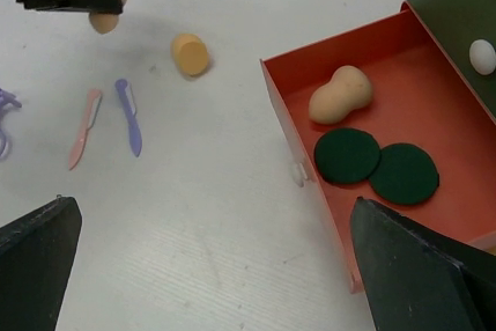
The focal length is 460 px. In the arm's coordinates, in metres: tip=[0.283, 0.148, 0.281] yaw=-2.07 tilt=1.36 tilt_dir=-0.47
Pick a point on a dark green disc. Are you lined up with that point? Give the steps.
Dark green disc: pixel (346, 153)
Where the gripper would land if it went straight down: (267, 323)
Gap right in the picture ~ 0.075 m
Gap up in the picture ~ 0.119 m
Picture right, in the arm's axes = (cos(yaw), sin(yaw)) = (cos(-2.07), sin(-2.07)) = (-0.479, -0.878)
Picture up, in the arm's axes = (-sin(yaw), cos(yaw)) = (0.878, -0.479)
Move = gap right * picture right + gap up * picture up = 0.075 * (-0.479, -0.878) + 0.119 * (0.878, -0.479) = (0.069, -0.123) m
Target = tip + move = (0.283, 0.148) + (0.069, -0.123) = (0.352, 0.025) m
Length of the move = sqrt(0.069**2 + (-0.123)**2) = 0.141 m
Lined up (within 0.02 m)? 0.141 >= 0.02, so no
